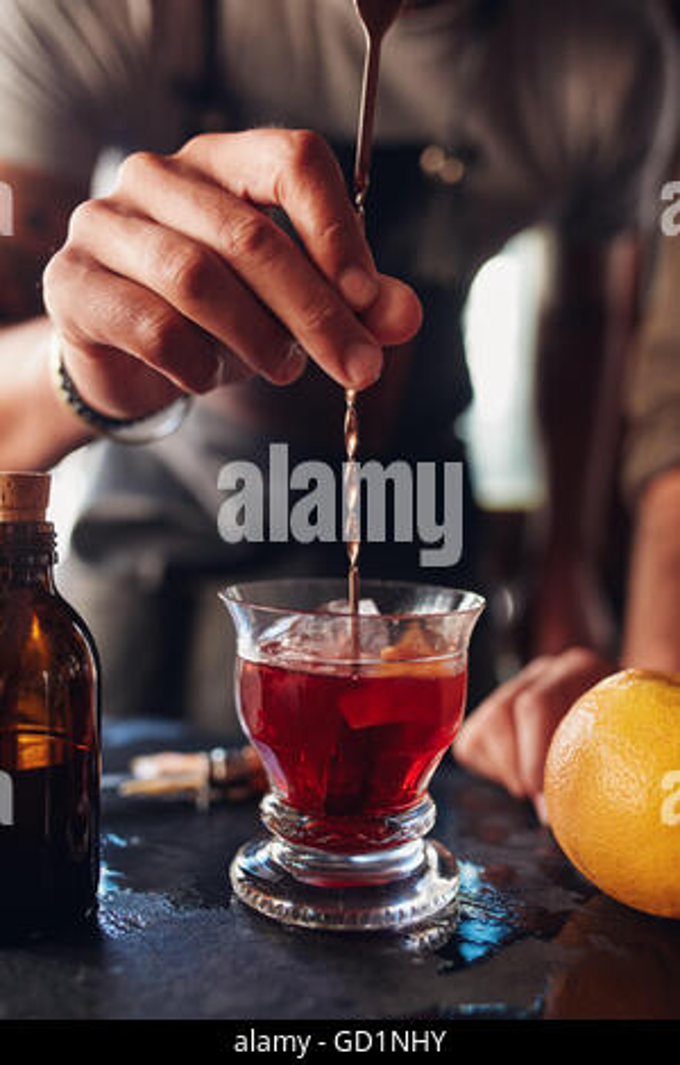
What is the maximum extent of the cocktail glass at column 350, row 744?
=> 9.8 cm
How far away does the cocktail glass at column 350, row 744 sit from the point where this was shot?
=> 42.2 cm
